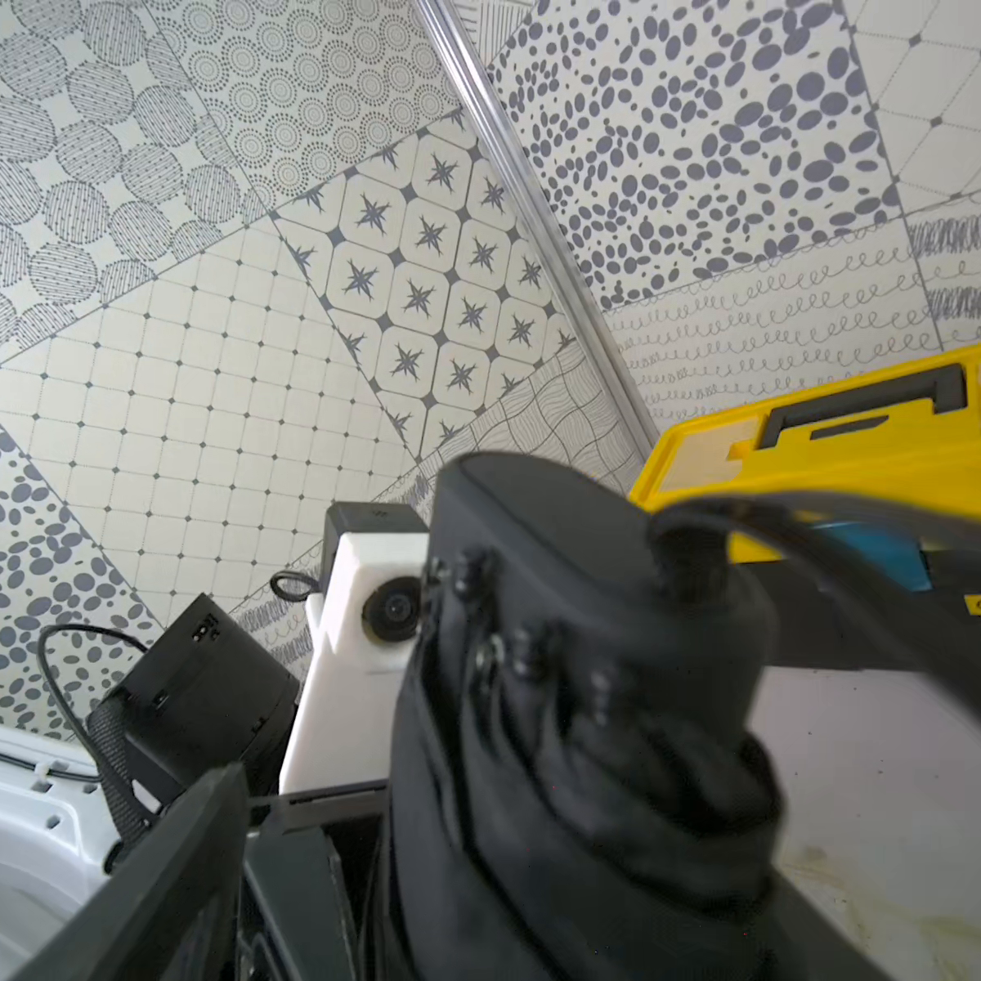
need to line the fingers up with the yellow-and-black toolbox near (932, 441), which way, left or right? The yellow-and-black toolbox near (932, 441)? right.
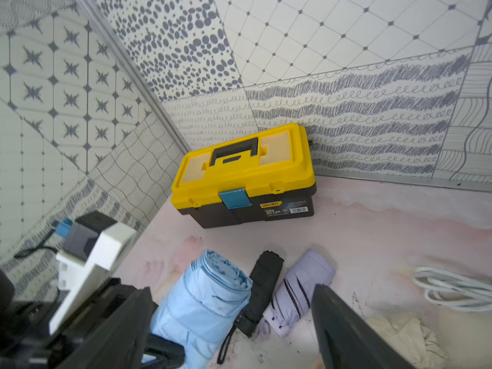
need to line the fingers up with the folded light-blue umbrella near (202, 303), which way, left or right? The folded light-blue umbrella near (202, 303)? left.
